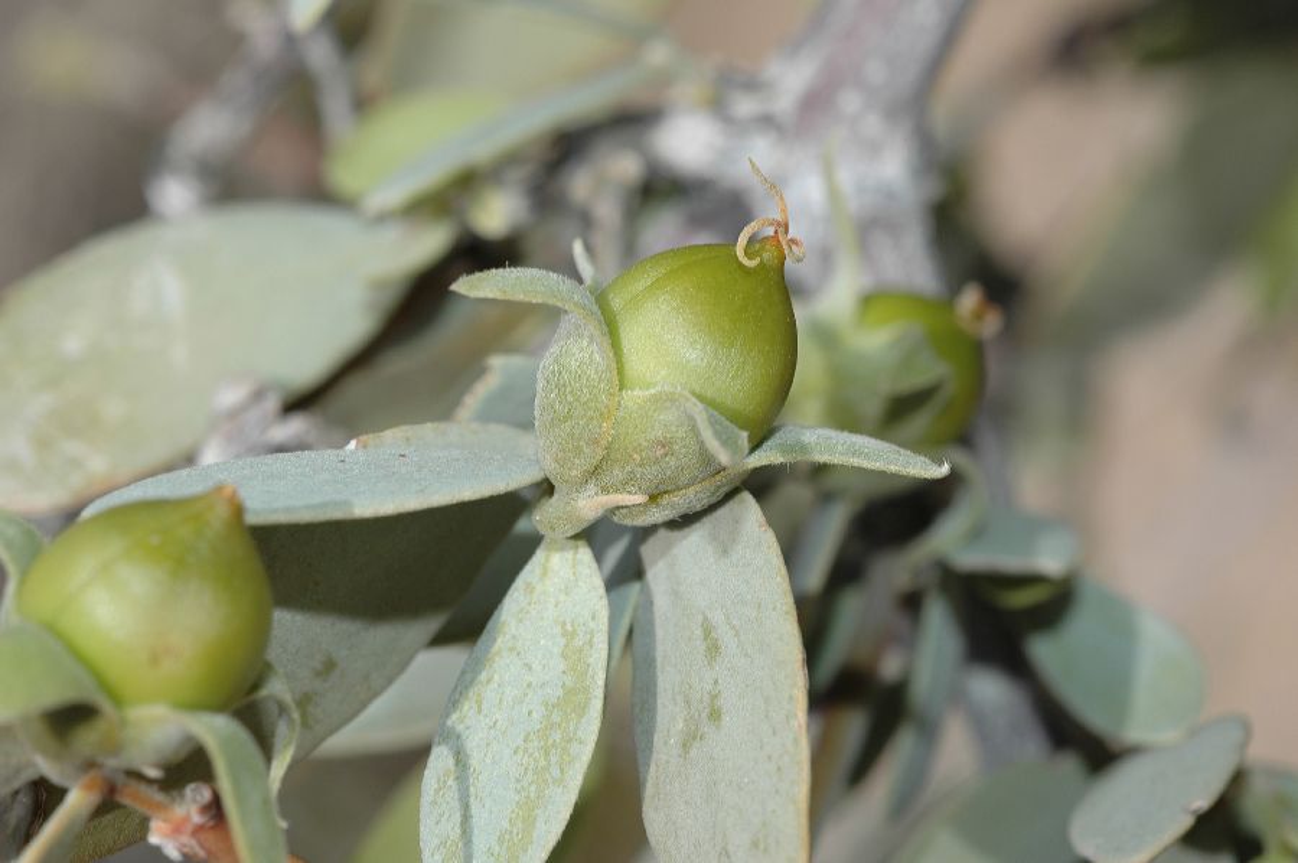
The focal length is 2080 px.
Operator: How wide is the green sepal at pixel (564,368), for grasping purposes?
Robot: 0.2 in
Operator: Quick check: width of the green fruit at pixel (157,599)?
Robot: 0.6 in
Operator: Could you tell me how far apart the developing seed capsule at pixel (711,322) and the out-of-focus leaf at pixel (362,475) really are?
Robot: 0.9 in
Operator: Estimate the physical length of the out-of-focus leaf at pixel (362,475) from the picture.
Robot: 1.1 in
